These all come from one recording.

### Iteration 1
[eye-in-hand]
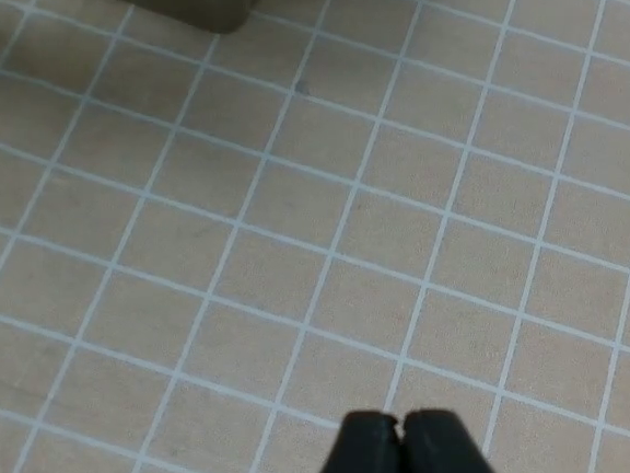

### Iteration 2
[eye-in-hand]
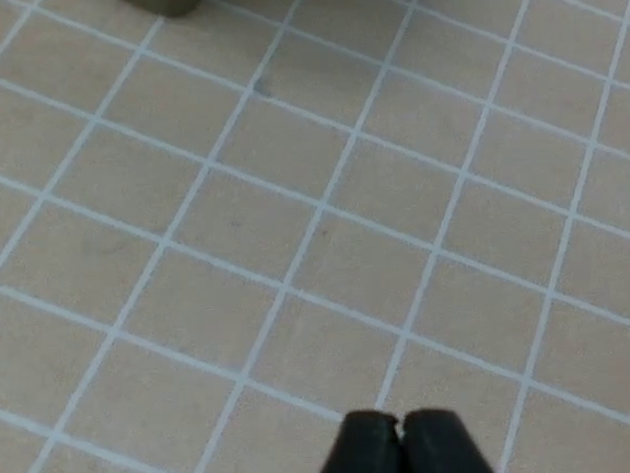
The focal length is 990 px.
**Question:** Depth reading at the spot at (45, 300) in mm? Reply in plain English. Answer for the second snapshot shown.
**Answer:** The depth of the spot at (45, 300) is 353 mm.

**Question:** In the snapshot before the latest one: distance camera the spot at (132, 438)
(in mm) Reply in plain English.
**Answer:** The picture puts the spot at (132, 438) at a depth of 445 mm.

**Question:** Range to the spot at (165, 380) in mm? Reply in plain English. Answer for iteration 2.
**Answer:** Along the camera's viewing axis, the spot at (165, 380) is 344 mm out.

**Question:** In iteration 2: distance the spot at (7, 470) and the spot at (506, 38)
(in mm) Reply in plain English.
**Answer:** Between the spot at (7, 470) and the spot at (506, 38), the distance is 277 mm.

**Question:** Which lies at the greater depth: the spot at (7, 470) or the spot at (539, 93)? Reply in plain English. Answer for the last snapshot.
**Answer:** Of the spot at (7, 470) and the spot at (539, 93), the one with the larger depth is the spot at (539, 93).

